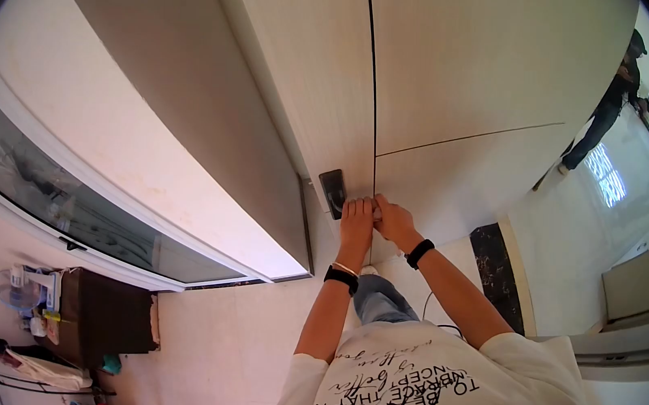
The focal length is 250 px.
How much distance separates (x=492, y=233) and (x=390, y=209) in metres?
1.523

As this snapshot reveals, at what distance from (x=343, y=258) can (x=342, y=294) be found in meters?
0.077

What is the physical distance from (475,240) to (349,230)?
1465 millimetres

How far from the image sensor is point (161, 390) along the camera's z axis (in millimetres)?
1342

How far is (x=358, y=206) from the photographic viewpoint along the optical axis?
1.865 feet

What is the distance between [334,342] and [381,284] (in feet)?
3.402

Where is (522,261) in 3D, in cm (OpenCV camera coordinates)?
(142.4, 39.5, 134.6)

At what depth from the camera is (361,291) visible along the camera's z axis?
4.702 feet

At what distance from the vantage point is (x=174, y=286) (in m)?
1.714

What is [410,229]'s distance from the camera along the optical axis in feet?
1.739

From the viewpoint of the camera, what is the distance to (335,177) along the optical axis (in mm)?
566

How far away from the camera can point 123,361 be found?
146.8 centimetres

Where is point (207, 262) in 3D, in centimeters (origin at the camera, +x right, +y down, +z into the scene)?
(-82.5, 41.2, 158.5)

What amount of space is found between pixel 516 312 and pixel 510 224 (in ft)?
2.118

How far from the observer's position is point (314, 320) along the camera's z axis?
0.386 meters

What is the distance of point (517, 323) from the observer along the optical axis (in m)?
1.192

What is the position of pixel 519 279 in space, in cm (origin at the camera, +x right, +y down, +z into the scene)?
(139.0, 51.7, 132.1)
